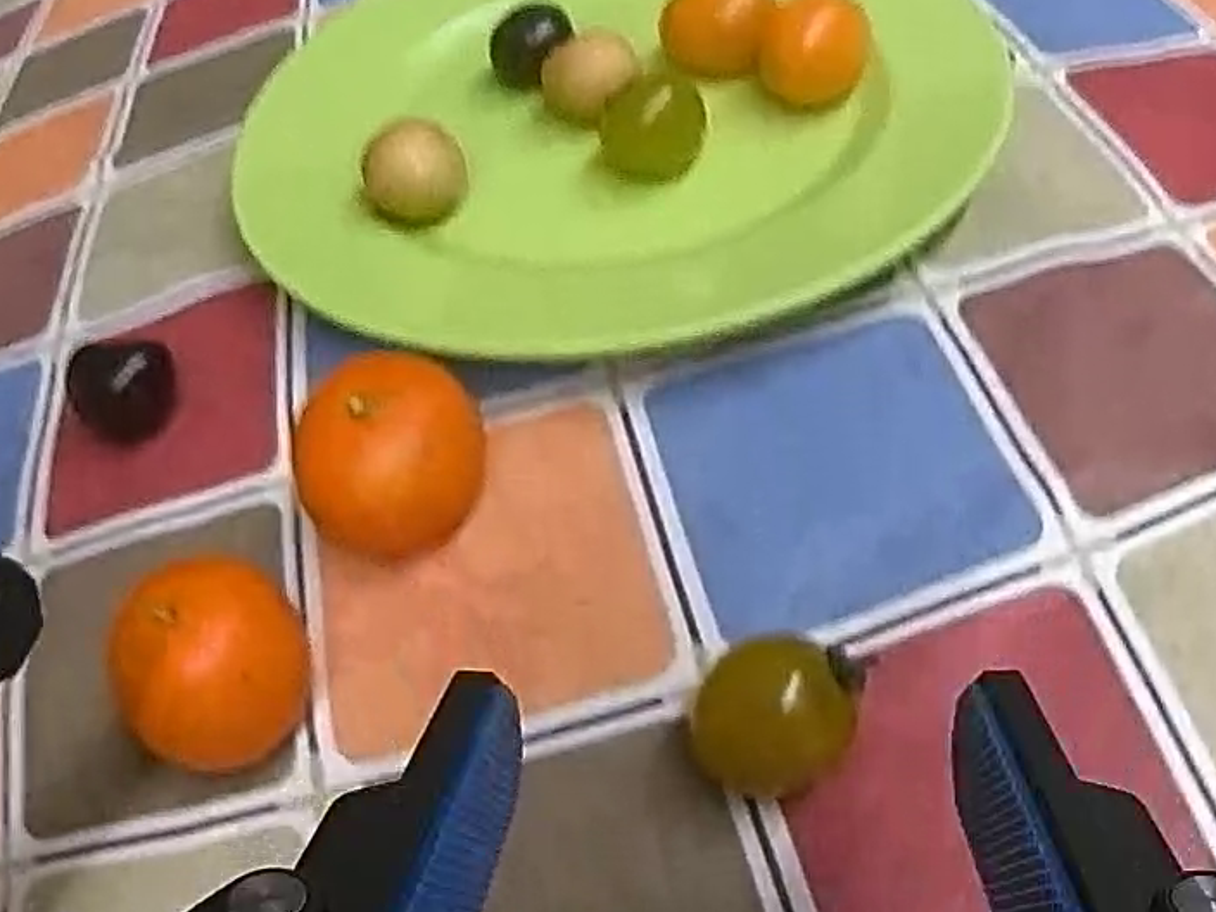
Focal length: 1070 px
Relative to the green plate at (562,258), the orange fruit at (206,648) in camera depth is closer.
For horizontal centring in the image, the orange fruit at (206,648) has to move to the right.
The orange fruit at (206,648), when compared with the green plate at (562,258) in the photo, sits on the left.
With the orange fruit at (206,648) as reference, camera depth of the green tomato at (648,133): farther.
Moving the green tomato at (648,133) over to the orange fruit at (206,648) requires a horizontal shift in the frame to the left.
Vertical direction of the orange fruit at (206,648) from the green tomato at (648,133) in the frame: down
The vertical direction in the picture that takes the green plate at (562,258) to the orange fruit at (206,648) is down.
